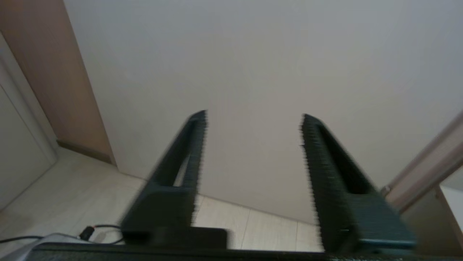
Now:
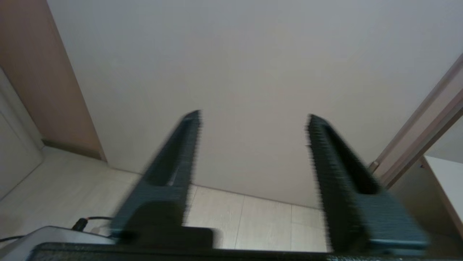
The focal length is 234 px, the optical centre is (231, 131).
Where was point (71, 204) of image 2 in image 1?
[80, 207]
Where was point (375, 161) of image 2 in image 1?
[387, 186]
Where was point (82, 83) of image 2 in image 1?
[96, 92]
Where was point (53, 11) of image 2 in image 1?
[73, 23]
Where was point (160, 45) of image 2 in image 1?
[174, 61]
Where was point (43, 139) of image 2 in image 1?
[58, 140]
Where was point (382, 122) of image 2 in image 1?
[396, 149]
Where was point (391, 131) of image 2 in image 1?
[406, 158]
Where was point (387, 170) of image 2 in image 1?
[399, 197]
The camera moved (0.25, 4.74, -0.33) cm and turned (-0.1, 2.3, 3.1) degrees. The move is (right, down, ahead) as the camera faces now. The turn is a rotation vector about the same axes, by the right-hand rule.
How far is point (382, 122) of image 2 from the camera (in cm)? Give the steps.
Match in image 1: (396, 149)
Lens distortion: small
Corrected for the turn = (396, 149) rotated by (0.1, -2.3, -3.1) degrees = (383, 140)
Parallax in y = 140 − 122 = 18 px
Pixels from centre = 140 − 131 = 9 px
Depth = (focal length × move down − pixels from centre × move ahead) ÷ parallax = (234 × 4.74 − 9 × (-0.33)) ÷ 18 = (1109.16 − (-2.97)) ÷ 18 = 1112.13 ÷ 18 = 61.8 cm
